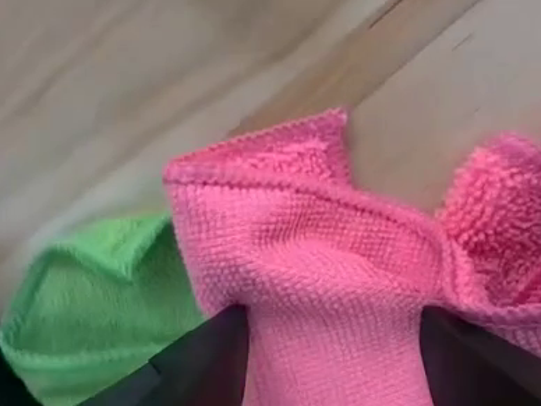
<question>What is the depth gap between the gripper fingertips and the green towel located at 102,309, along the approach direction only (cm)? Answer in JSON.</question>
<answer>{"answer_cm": 2.2}</answer>
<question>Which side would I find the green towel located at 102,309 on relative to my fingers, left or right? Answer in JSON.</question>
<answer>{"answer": "left"}</answer>
